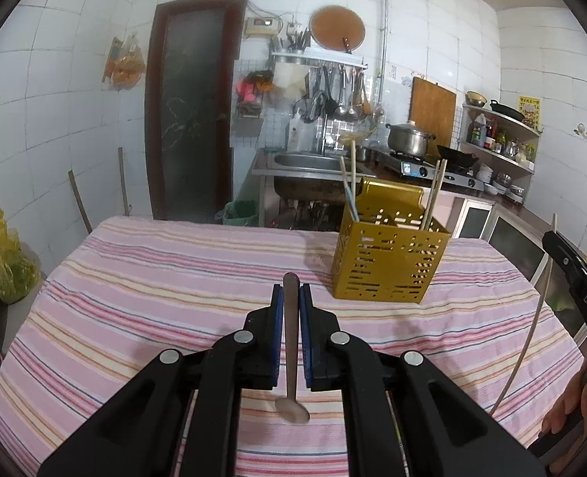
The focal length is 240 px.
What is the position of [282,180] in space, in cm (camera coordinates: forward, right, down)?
(111.4, -5.0, -27.6)

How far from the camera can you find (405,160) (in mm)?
1138

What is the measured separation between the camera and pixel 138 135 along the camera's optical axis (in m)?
1.323

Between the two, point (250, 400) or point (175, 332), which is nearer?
point (250, 400)

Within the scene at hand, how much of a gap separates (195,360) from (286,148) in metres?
1.515

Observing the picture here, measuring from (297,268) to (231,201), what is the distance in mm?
1358

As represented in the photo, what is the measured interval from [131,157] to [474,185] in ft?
7.785

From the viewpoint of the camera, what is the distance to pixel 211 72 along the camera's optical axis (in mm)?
1189

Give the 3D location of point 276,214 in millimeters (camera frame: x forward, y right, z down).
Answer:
(1403, -99, -139)

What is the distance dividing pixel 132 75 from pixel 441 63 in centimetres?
225.2

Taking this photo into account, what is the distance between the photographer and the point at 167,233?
1.444ft

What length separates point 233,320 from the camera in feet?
0.946

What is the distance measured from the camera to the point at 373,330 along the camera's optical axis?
0.959ft

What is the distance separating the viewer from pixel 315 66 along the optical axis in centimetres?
117.3

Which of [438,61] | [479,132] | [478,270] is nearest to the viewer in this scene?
[478,270]

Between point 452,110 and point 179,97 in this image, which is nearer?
point 179,97

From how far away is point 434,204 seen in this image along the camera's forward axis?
334 mm

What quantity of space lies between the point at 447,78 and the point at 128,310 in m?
2.195

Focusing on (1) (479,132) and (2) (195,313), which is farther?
(1) (479,132)

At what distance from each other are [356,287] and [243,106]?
125.1 centimetres

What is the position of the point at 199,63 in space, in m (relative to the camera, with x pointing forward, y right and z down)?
(1.143, -0.606, -1.133)

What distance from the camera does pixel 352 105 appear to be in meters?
1.302

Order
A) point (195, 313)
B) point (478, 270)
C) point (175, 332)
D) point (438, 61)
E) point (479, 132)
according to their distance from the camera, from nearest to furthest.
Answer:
1. point (175, 332)
2. point (195, 313)
3. point (478, 270)
4. point (438, 61)
5. point (479, 132)
